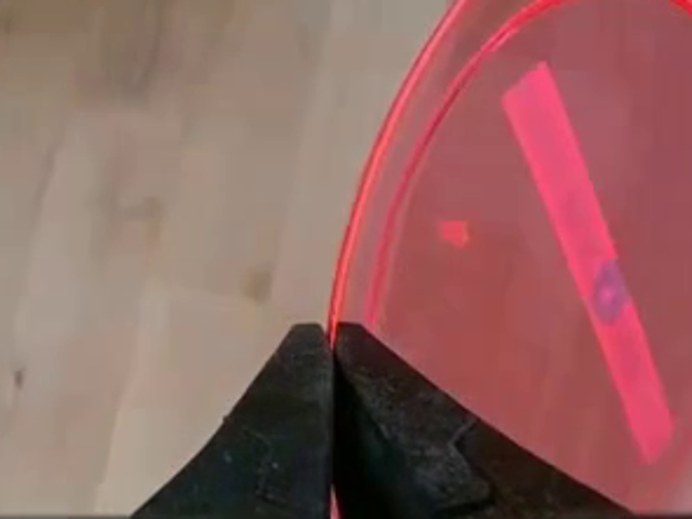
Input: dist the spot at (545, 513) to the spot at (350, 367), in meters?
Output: Around 0.034 m.
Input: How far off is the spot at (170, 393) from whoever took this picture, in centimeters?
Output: 28.6 cm.
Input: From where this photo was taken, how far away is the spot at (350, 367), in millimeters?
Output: It's roughly 92 mm from the lens.
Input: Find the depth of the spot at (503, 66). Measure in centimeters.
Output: That's 14.5 cm.
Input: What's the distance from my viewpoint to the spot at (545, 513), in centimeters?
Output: 6.1 cm or so.
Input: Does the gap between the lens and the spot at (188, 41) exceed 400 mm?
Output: no
